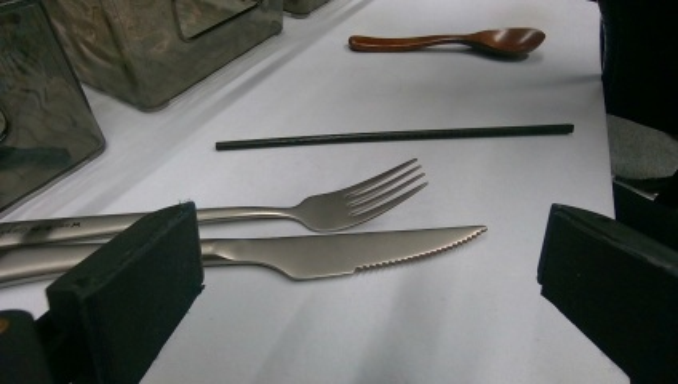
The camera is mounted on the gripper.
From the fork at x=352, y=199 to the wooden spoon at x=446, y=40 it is 202 mm.
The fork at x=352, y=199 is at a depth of 181 mm.
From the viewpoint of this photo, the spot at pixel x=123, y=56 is 184 mm away.
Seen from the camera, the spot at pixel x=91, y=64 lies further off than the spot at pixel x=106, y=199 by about 38 mm.
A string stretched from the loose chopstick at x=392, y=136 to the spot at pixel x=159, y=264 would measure 172 mm.
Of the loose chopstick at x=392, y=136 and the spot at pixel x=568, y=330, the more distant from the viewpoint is the loose chopstick at x=392, y=136.
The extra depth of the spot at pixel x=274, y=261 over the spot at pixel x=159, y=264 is 83 mm.
